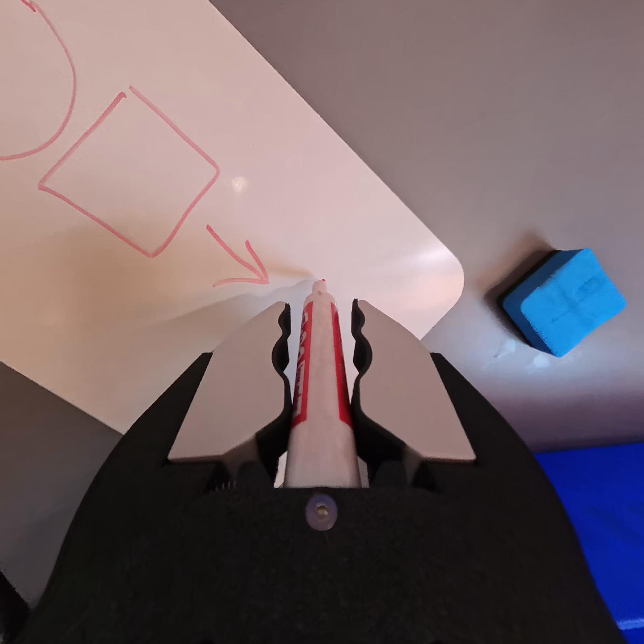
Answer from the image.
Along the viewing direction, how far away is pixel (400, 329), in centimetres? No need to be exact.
Approx. 11 cm

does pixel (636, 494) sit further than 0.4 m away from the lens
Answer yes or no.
No

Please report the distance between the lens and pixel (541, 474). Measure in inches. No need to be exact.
Approx. 2 in

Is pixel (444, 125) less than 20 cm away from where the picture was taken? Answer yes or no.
Yes

